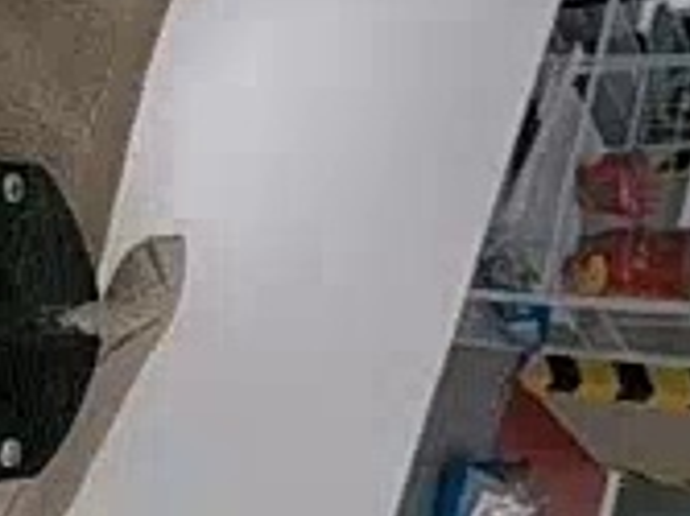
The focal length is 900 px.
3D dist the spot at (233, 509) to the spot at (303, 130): 16.3 cm
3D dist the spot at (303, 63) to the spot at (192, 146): 7.5 cm
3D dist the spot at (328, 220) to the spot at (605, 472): 272.4 cm
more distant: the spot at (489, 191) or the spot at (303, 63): The spot at (489, 191)
